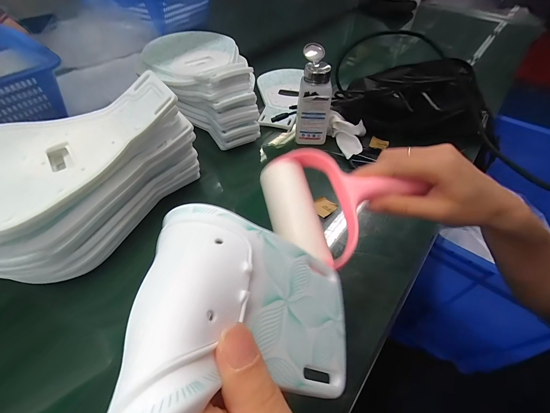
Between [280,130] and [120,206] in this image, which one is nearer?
[120,206]

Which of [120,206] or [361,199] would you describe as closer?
[361,199]

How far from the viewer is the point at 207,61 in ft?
1.589

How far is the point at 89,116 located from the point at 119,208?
4.55 inches

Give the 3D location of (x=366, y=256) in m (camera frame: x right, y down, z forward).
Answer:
(0.116, 0.064, 0.330)

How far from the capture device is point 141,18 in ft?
2.400

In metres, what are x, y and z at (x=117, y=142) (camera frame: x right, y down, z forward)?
(-0.175, -0.071, 0.289)

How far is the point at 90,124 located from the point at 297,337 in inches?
13.25

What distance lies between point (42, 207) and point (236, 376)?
9.94 inches

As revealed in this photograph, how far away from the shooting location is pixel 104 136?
0.298 m

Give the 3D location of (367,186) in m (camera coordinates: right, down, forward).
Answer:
(0.078, -0.017, 0.218)

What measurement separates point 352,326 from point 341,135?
321 mm

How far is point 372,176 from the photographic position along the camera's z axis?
0.726ft

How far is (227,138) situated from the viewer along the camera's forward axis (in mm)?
448

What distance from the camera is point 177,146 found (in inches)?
13.20

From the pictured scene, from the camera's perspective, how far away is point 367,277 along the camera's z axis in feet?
1.044

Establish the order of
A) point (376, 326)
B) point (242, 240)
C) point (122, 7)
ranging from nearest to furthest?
point (242, 240)
point (376, 326)
point (122, 7)

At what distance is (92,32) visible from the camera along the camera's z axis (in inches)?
29.67

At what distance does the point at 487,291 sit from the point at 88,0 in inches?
45.36

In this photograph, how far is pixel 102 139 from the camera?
0.296 m

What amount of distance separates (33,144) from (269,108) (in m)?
0.392

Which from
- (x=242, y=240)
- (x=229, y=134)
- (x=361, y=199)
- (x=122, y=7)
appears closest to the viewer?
(x=242, y=240)

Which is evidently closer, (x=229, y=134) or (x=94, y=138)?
(x=94, y=138)
